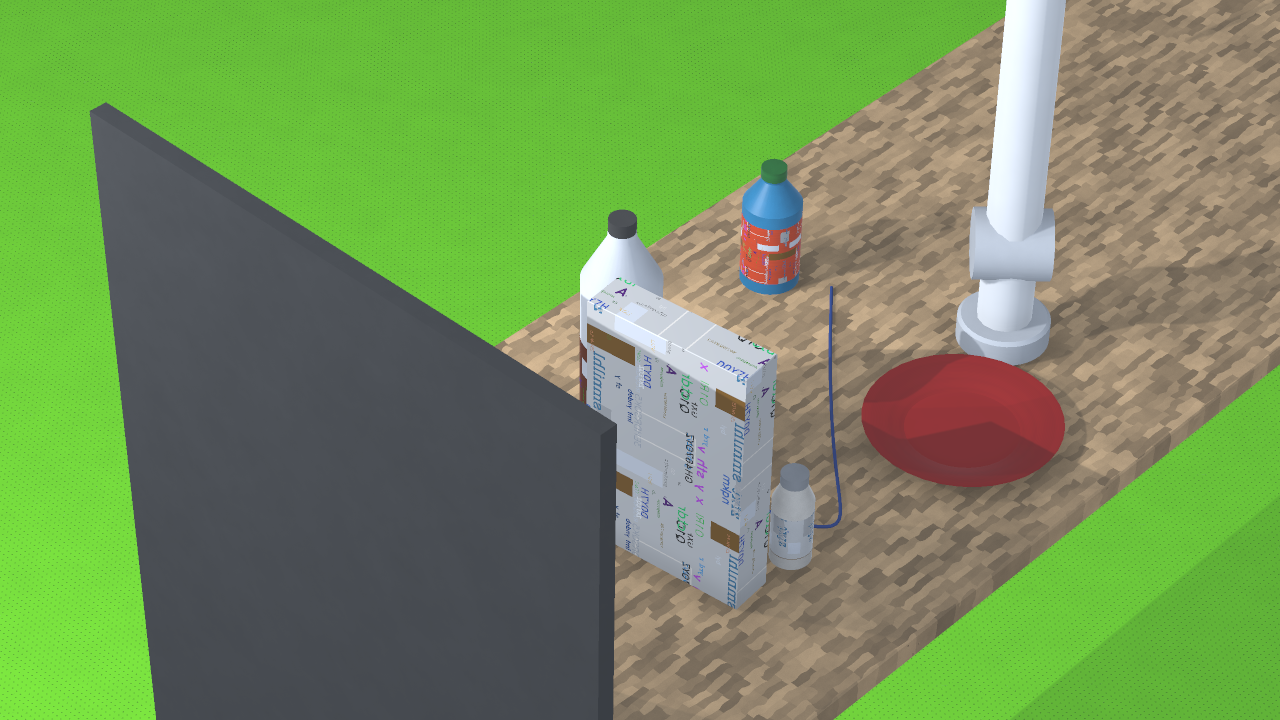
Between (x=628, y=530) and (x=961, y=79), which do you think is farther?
(x=961, y=79)

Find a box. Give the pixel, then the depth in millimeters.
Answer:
[685, 438], 3457 millimeters

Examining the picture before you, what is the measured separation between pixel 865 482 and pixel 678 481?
29.0 cm

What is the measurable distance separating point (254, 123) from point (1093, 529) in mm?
1632

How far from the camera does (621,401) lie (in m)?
3.492

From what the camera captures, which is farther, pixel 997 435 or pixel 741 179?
pixel 741 179

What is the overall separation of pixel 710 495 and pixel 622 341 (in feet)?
0.604

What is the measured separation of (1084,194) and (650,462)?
2.783 ft

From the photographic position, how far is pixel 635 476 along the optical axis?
11.619 ft

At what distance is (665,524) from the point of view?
11.652ft

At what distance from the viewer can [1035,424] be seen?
3.768 meters

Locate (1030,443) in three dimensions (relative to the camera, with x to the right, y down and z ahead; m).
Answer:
(0.427, 0.091, 3.745)

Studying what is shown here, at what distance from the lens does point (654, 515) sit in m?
3.555

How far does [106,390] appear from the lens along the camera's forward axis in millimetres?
5193

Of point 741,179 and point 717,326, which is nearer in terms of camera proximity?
point 717,326

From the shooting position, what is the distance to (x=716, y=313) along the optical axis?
3925 millimetres

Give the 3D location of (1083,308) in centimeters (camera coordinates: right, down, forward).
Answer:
(51.1, -5.9, 394.1)

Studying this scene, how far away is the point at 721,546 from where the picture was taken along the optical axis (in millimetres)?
3511
